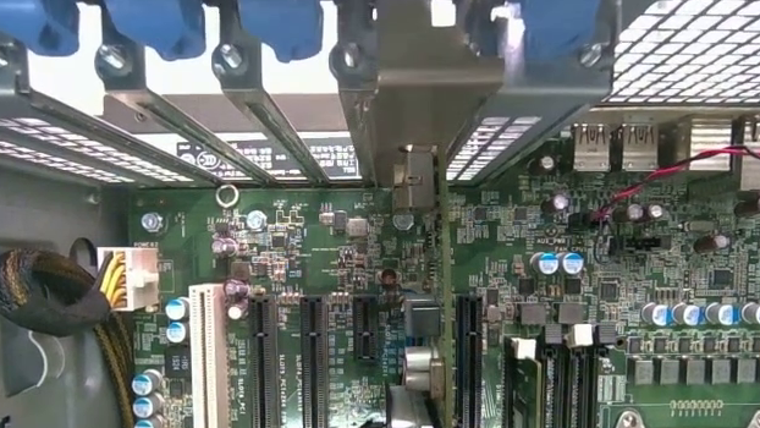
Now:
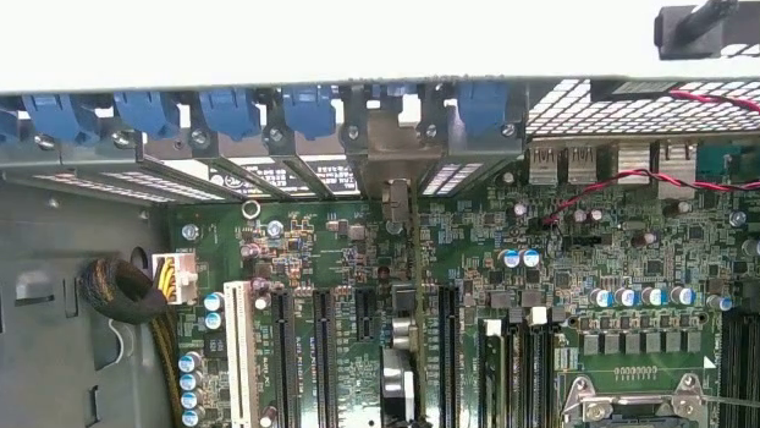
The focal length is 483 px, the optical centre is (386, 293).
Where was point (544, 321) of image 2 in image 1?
[589, 341]
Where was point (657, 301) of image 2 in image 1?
[729, 320]
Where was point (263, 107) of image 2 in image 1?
[212, 9]
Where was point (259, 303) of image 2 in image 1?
[233, 312]
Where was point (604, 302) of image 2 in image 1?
[661, 320]
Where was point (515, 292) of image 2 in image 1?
[550, 305]
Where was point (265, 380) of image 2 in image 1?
[240, 407]
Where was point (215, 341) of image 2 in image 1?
[179, 358]
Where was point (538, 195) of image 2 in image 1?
[581, 186]
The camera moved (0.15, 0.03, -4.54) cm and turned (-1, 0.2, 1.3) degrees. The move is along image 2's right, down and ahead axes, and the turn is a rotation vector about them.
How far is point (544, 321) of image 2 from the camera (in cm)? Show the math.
Same point in image 1: (589, 341)
Lens distortion: small
Without the rotation = (589, 341) rotated by (1, -0.2, -1.3) degrees = (588, 328)
Parallax in x = 588 − 544 = 44 px
Pixels from centre = 588 − 386 = 202 px
Depth = (focal length × move right − pixels from centre × move ahead) ÷ parallax = (483 × 0.15 − 202 × (-4.54)) ÷ 44 = (72.45 − (-917.08)) ÷ 44 = 989.53 ÷ 44 = 22.5 cm
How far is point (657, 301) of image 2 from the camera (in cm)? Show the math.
Same point in image 1: (729, 320)
Lens distortion: small
Without the rotation = (729, 320) rotated by (1, -0.2, -1.3) degrees = (727, 304)
Parallax in x = 727 − 657 = 70 px
Pixels from centre = 727 − 386 = 341 px
Depth = (focal length × move right − pixels from centre × move ahead) ÷ parallax = (483 × 0.15 − 341 × (-4.54)) ÷ 70 = (72.45 − (-1548.14)) ÷ 70 = 1620.59 ÷ 70 = 23.2 cm
